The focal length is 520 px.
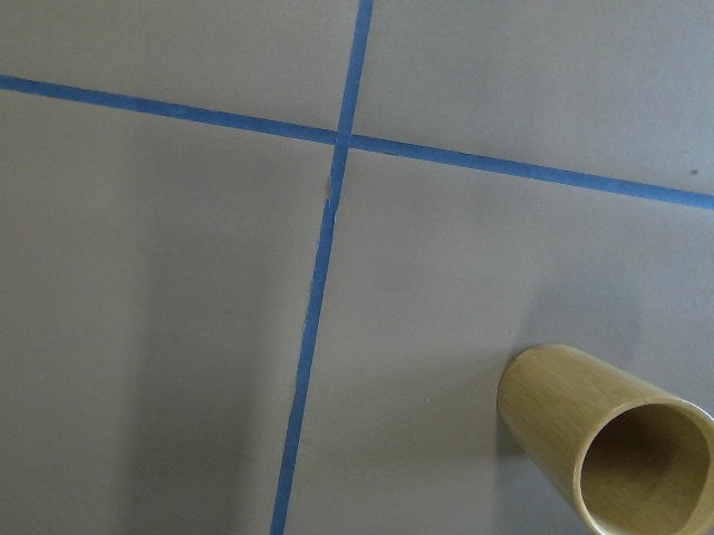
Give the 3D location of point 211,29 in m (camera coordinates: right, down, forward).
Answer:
(-0.106, -0.171, 0.372)

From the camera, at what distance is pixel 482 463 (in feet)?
1.266

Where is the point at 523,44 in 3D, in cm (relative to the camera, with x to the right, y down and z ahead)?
(12.1, -16.2, 37.6)

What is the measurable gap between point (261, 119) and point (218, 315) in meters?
0.147

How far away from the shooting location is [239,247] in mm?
378

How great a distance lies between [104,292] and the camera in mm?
378

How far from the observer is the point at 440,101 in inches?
14.83

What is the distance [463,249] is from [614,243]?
11.2 cm

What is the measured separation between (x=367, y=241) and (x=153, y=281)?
160 millimetres

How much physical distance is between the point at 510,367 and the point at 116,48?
36.8cm

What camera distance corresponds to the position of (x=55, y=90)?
14.60 inches

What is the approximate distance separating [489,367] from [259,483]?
19.2 centimetres

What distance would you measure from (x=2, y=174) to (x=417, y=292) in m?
0.314

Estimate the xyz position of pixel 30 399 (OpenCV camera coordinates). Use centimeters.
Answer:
(-24.2, 9.9, 37.9)

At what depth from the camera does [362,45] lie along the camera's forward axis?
0.374 m

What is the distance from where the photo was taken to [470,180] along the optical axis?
14.93 inches

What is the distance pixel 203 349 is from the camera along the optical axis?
14.98 inches

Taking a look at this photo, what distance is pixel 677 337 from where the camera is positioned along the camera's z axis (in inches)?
15.14
